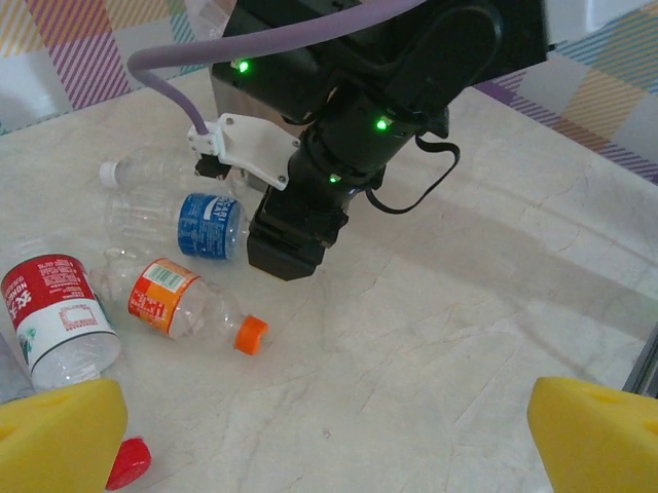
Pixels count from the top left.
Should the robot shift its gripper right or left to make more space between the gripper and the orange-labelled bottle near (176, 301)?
Right

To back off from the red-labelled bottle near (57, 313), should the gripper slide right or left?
Right

